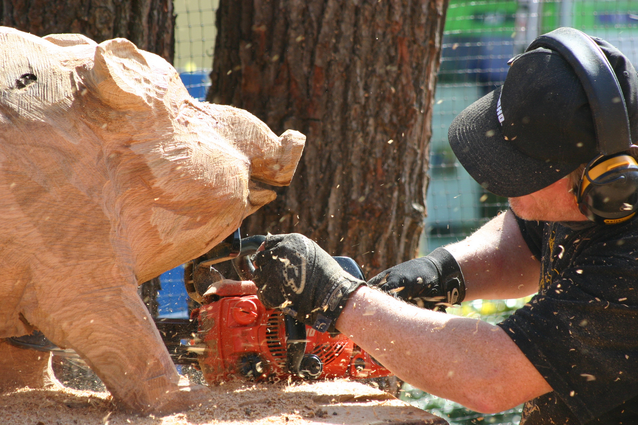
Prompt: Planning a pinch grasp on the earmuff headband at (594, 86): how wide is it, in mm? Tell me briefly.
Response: That'd be about 47 millimetres.

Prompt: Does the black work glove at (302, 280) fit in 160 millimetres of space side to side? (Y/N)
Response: Y

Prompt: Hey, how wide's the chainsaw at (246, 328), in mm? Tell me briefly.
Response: 241 millimetres or so.

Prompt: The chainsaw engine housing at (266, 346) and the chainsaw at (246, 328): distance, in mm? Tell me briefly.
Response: 45 millimetres or so.

